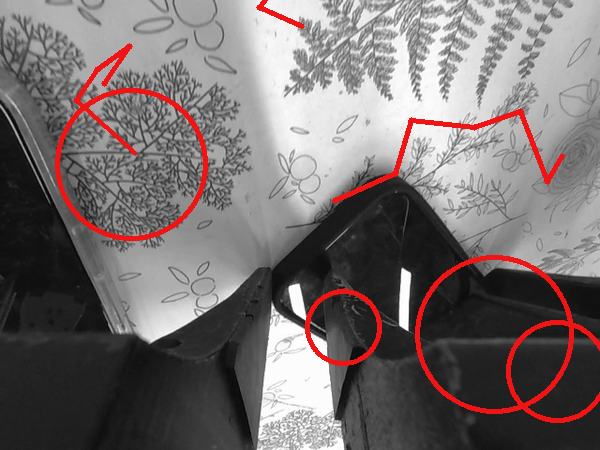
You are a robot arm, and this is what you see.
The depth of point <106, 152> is 107 mm.
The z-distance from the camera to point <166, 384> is 43 mm.
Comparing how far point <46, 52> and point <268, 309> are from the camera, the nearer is point <46, 52>.
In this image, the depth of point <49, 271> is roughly 107 mm.
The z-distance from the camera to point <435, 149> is 152 mm.
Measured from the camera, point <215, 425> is 62 mm away.
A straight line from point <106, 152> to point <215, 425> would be 84 mm long.
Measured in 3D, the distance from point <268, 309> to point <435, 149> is 94 mm.
